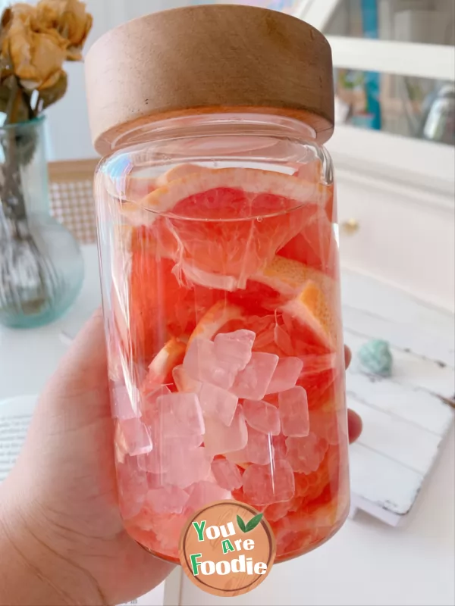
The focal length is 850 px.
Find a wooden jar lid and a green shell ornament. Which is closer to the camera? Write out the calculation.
Wooden jar lid: pixel (208, 70), depth ≈ 26.5 cm
Green shell ornament: pixel (376, 357), depth ≈ 45.9 cm
Comparison: 26.5 < 45.9
Closer to the camera: wooden jar lid
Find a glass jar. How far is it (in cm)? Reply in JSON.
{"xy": [224, 317], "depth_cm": 27.5}
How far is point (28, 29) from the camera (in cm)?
44.0
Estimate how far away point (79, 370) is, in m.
0.380
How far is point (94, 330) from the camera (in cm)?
39.7
